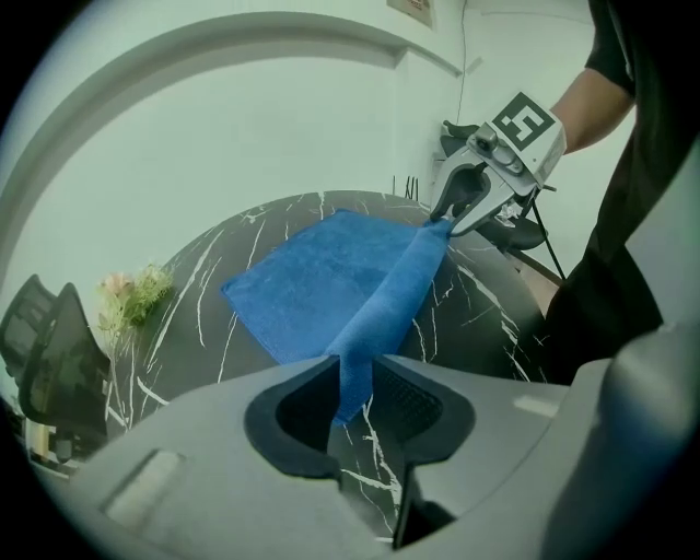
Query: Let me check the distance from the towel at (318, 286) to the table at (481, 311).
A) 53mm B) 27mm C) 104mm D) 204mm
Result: D)
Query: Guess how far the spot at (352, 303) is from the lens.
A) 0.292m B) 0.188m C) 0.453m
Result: B)
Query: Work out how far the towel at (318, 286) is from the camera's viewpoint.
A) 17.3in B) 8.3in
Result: B)
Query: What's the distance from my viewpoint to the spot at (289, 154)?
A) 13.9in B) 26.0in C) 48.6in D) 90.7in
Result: B)
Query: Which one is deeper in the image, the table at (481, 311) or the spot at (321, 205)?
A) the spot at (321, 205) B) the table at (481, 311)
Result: A)
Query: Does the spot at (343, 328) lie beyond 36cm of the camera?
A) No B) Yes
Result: A)
